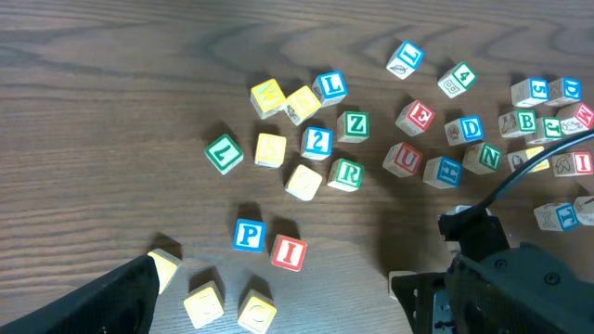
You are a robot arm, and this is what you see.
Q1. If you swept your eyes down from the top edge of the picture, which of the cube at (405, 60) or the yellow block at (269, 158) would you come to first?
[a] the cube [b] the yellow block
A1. a

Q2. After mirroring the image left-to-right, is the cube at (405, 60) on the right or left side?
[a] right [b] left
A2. b

